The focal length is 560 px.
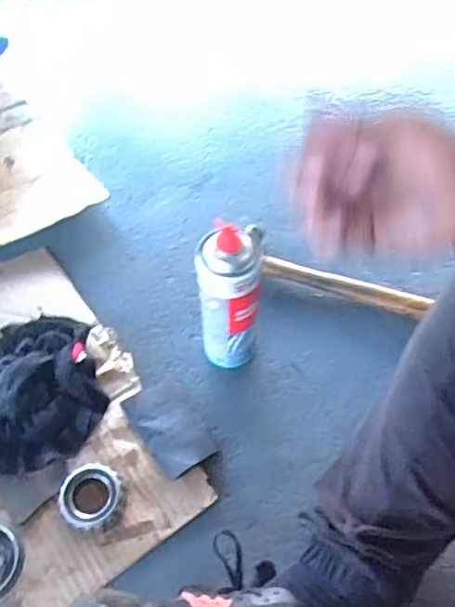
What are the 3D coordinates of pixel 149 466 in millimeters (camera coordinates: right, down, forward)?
(-86, 180, 620)

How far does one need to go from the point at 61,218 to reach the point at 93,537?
1.448ft

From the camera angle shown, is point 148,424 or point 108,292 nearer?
point 148,424

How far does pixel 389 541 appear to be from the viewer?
0.48 metres

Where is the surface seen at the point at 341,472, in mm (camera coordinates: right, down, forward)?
(112, 166, 552)

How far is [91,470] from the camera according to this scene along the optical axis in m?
0.60

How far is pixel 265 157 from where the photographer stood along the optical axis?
0.89m

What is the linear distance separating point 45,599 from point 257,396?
307 mm

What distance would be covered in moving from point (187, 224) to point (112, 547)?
0.45 meters

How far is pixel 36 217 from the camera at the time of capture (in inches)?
31.99

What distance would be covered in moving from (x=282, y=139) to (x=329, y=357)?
0.40 meters

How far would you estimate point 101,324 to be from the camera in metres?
0.73

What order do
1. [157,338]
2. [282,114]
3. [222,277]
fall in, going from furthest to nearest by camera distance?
[282,114] → [157,338] → [222,277]

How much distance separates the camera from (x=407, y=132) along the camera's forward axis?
1.058ft

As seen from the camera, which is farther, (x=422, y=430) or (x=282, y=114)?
(x=282, y=114)

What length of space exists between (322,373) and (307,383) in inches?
0.92

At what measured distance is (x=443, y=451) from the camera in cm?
47.5

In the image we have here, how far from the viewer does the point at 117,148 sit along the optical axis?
3.047 ft

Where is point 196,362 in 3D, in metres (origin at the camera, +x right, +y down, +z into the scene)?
(-0.039, 0.075, 0.703)

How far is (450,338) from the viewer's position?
48.5 centimetres

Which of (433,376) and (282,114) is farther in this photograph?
(282,114)

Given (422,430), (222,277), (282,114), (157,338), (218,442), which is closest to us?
(422,430)

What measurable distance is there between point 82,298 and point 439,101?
0.71m
